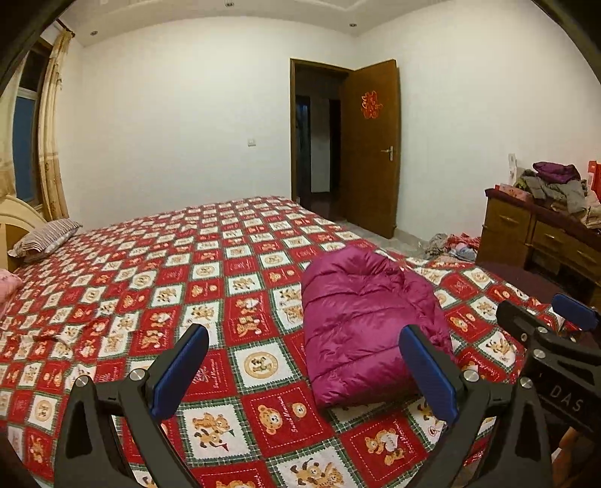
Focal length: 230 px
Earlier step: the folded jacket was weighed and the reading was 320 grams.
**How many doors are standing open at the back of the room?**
There is one open door.

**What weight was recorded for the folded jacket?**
The recorded weight was 320 grams.

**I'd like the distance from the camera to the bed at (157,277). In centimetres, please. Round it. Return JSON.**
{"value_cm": 50}

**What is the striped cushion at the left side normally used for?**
It is a pillow, normally used for resting your head on while lying down.

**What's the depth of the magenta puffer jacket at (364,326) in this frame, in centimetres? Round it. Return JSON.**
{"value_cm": 26}

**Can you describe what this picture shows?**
A bedroom with a folded magenta puffer jacket on a bed covered in a red checked, bear-patterned cover, with black gripper jaws in the foreground, an open brown door behind and a cluttered wooden desk on the right.

